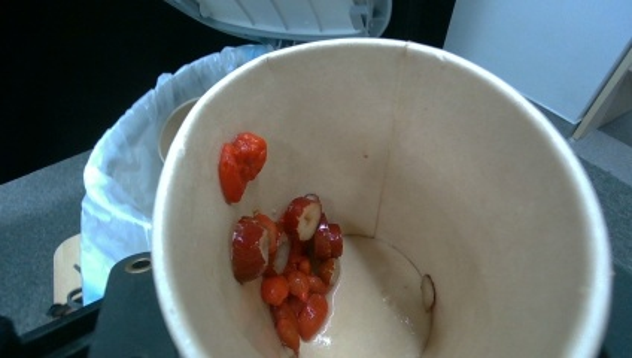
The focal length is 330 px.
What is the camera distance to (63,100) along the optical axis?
46.69 inches

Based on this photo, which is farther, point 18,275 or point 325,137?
point 18,275

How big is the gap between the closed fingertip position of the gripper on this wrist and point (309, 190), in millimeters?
16

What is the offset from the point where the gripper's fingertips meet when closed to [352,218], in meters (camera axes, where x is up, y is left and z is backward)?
(-0.012, -0.008, -0.035)

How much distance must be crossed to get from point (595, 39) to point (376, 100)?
1521 millimetres

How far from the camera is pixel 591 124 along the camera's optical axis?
1324mm

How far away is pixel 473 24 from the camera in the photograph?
1556 mm

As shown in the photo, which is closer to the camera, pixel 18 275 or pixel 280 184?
pixel 280 184

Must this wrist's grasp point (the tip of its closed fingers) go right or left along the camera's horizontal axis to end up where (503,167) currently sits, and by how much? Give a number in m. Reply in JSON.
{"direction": "right", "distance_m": 0.037}

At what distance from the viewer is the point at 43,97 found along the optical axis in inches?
45.45

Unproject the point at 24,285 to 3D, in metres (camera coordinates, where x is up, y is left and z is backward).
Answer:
(-0.376, 1.021, -1.131)

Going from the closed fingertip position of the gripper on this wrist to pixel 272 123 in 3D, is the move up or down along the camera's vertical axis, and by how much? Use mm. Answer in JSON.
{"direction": "up", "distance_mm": 23}

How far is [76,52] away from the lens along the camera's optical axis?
1.096 m

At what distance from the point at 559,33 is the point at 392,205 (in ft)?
5.078

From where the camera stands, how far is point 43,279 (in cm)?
114.2

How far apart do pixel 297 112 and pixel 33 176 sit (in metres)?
1.906

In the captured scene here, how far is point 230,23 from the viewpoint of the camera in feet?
0.976

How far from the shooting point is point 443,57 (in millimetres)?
82

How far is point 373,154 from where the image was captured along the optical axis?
0.373 ft

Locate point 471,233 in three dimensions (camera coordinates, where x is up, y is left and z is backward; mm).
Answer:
(-16, -45, -92)

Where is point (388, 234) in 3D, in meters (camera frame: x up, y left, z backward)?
(-0.026, -0.033, -0.147)

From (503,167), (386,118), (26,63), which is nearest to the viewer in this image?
(503,167)

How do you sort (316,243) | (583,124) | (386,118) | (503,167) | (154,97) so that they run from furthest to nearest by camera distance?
(583,124) > (154,97) > (316,243) > (386,118) > (503,167)

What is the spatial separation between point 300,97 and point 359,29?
17.7 centimetres

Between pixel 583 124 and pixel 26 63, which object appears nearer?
pixel 26 63

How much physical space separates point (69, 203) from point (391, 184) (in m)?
1.649

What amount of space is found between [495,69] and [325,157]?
1.758 m
